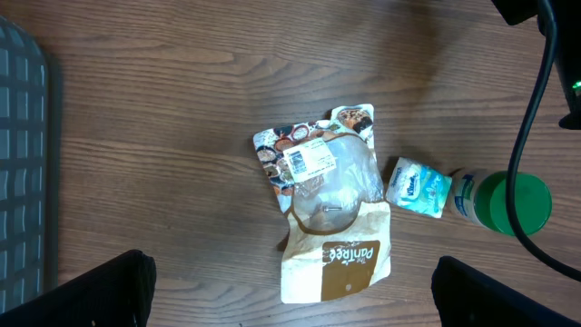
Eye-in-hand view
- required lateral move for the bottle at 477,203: right
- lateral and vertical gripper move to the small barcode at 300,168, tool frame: right 0.9 centimetres and down 7.1 centimetres
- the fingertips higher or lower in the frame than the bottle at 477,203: lower
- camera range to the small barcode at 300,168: 31.5 centimetres
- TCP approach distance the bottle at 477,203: 18.9 centimetres
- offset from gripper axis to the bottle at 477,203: right 19.6 centimetres and down 10.1 centimetres
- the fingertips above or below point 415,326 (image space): above
